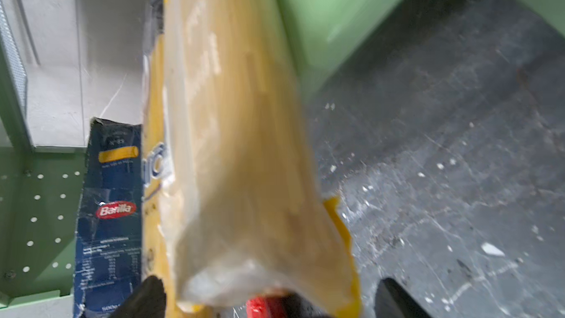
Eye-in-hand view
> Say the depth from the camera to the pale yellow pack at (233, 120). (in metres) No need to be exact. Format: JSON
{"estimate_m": 0.07}
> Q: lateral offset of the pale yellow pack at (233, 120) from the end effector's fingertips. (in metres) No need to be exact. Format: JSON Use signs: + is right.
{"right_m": -0.01}
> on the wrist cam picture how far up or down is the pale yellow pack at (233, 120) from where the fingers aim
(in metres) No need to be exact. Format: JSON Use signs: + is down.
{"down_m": -0.06}
